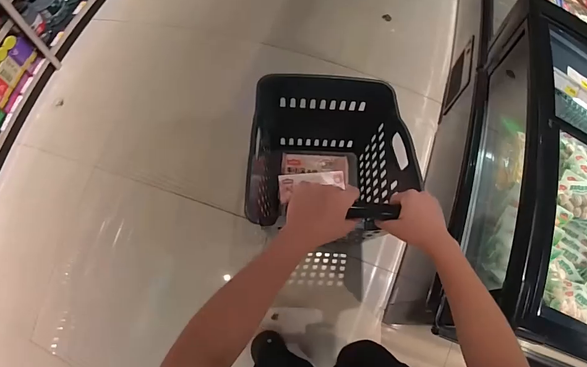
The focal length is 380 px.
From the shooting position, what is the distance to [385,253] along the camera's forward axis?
1.313 meters

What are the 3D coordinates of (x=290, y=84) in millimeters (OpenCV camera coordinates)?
(-5, -274, 1021)

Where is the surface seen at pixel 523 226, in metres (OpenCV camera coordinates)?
(0.403, 0.055, 0.573)

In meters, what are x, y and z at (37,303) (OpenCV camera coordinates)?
(-1.017, 0.432, 1.205)

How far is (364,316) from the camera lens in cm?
123.9

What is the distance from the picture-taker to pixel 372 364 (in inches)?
34.72

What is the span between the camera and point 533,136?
0.631 meters

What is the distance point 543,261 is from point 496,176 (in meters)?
0.424

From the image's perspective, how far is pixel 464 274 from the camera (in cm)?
43.7

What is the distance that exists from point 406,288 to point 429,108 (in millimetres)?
740

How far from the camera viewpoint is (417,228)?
1.667 feet

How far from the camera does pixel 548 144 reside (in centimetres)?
61.0

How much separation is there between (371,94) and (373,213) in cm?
61.3

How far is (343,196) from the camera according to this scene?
537 millimetres

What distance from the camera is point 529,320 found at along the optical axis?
1.677 feet
